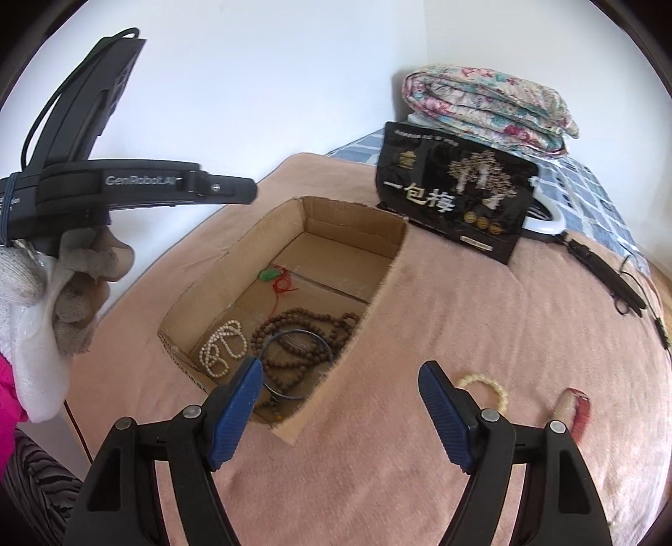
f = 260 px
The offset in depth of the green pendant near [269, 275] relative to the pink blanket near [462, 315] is 0.055 m.
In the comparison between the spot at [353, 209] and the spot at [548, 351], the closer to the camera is the spot at [548, 351].
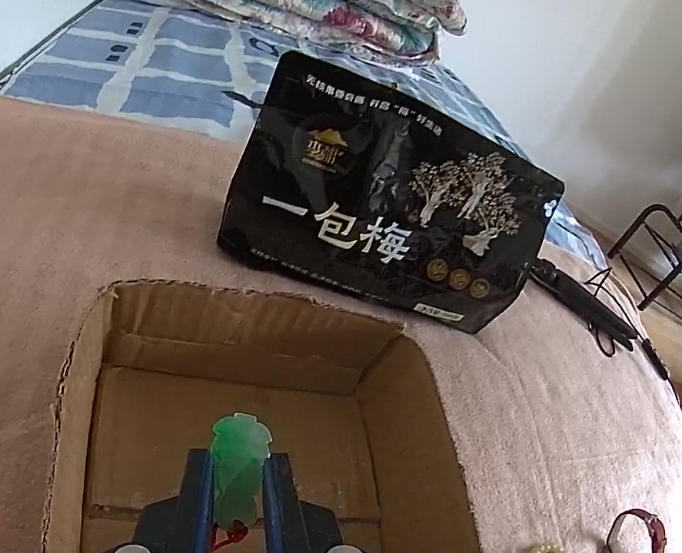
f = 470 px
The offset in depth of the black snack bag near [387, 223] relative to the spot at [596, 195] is -1.697 m.
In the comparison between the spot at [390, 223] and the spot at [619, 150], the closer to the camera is the spot at [390, 223].
